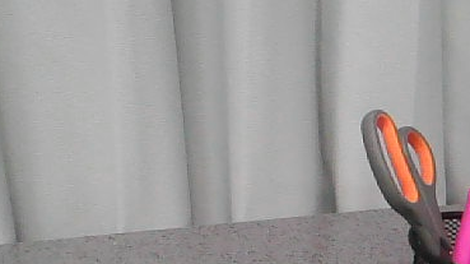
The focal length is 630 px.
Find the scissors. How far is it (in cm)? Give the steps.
Pixel: (406, 186)
Endpoints: (386, 114), (433, 254)
Span in pixels = √((433 - 386)² + (254 - 114)²) = 148 px
Real span ≈ 9.6 cm
Distance from the camera = focal length × real span / span in pixels = 630 × 9.6 / 148 = 40.9 cm
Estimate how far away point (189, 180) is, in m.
0.63
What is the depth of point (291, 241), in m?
0.60
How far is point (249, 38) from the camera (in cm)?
57.8
